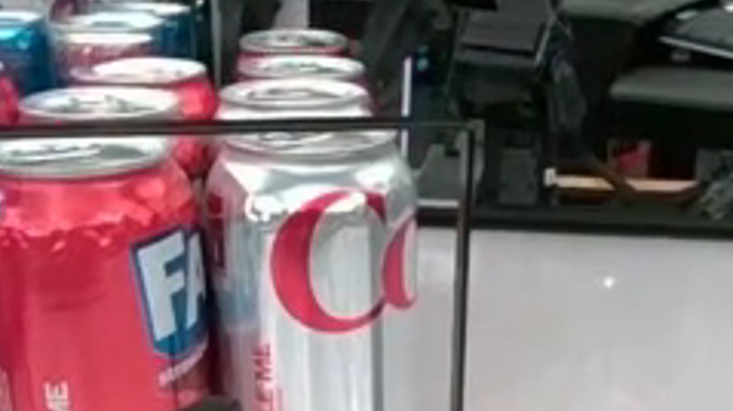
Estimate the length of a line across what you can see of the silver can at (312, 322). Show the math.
Actual size ≈ 5.9 cm
Opposite edges: (222, 322), (415, 322)
Apparent size = 415 - 222 = 193 px
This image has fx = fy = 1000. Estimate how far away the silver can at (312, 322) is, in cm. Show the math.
Distance = focal length * actual size / apparent size = 1000 * 5.9 / 193 = 30.6 cm
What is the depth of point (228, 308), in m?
0.299
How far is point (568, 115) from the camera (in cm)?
73.7
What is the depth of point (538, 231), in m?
0.752
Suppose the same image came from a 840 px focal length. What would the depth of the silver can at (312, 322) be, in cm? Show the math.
Distance = focal length * actual size / apparent size = 840 * 5.9 / 193 = 25.7 cm
